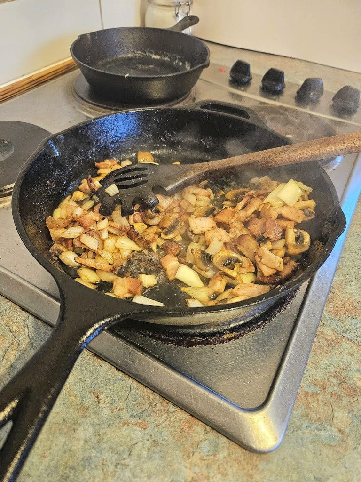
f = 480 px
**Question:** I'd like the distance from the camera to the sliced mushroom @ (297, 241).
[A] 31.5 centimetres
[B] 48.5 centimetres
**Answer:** [B] 48.5 centimetres

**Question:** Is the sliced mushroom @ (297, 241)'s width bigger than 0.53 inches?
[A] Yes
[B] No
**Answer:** [A] Yes

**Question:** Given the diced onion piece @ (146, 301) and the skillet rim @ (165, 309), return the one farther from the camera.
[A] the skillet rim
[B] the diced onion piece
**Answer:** [B] the diced onion piece

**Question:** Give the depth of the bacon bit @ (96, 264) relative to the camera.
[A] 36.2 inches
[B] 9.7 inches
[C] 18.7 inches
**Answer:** [C] 18.7 inches

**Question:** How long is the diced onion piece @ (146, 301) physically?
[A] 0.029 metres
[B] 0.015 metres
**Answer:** [A] 0.029 metres

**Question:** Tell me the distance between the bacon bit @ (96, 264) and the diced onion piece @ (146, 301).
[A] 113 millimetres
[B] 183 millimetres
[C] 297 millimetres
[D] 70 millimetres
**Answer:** [D] 70 millimetres

